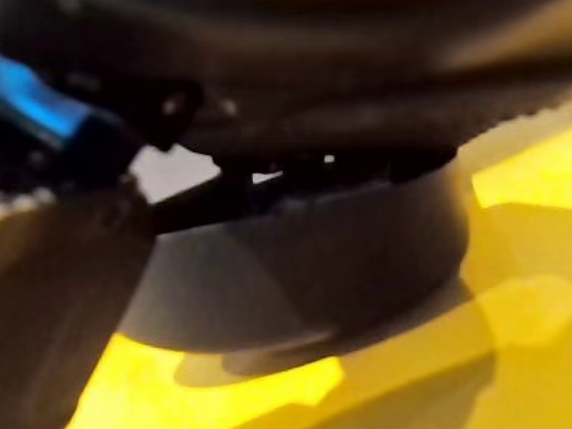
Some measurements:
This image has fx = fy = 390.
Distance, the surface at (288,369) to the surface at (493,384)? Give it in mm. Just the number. 56
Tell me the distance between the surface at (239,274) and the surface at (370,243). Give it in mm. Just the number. 38
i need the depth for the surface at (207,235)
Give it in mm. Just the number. 92
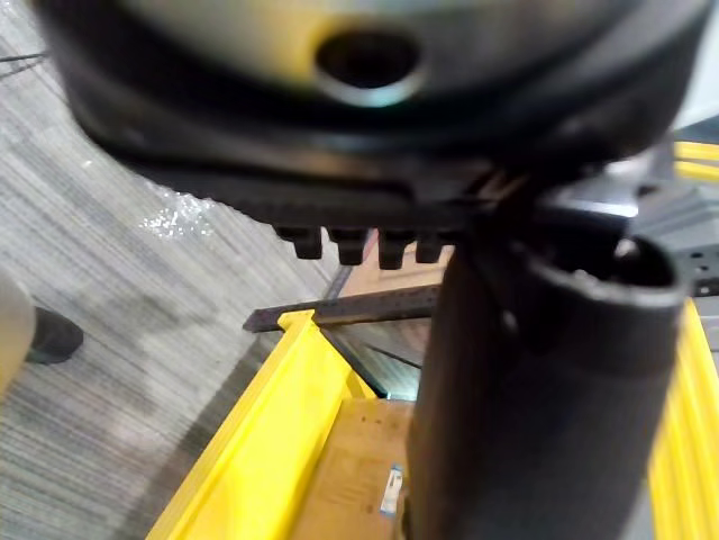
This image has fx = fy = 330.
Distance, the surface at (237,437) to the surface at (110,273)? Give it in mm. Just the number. 379
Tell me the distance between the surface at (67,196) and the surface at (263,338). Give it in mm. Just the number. 457
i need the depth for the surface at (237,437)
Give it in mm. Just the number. 515
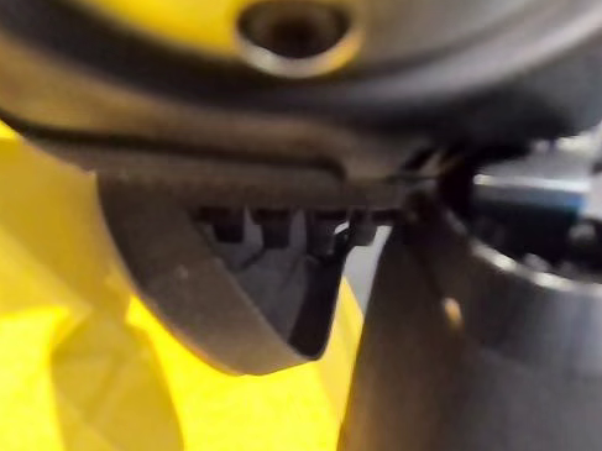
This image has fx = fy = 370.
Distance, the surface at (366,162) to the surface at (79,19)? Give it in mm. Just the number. 42
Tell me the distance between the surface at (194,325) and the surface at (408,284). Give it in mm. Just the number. 111
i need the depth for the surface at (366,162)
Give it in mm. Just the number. 59
